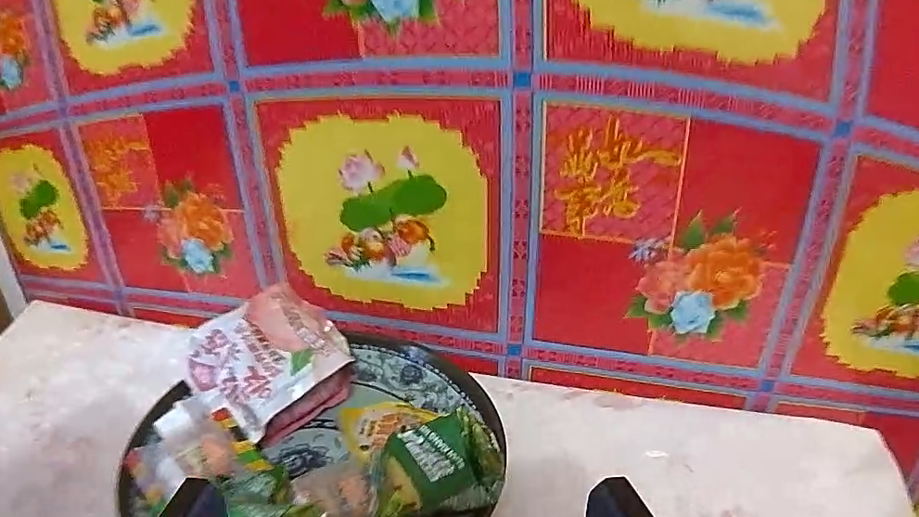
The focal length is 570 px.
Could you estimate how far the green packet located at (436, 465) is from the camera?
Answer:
Roughly 19.9 cm
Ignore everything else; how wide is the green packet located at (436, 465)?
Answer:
Roughly 4.7 cm
